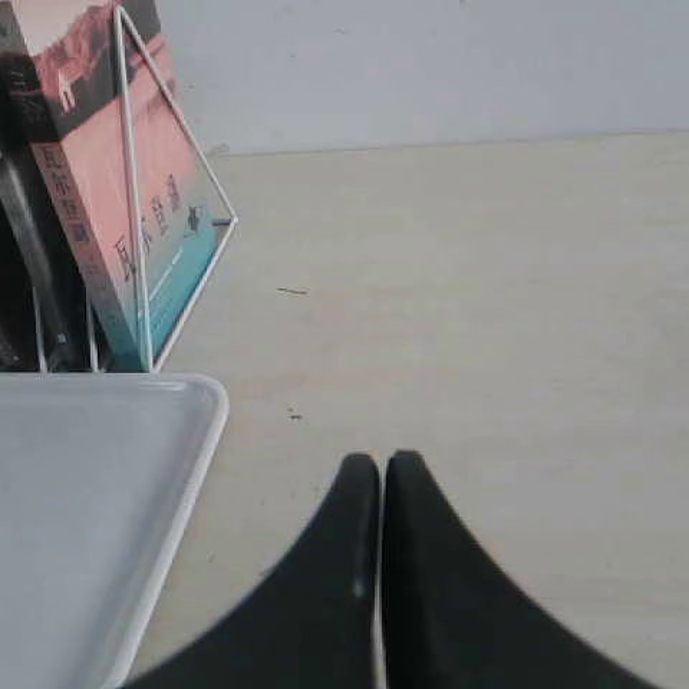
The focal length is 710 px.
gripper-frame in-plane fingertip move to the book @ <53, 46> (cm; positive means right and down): [-15.2, -7.2]
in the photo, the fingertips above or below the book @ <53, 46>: below
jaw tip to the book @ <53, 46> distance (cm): 30.4
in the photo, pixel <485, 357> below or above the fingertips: above
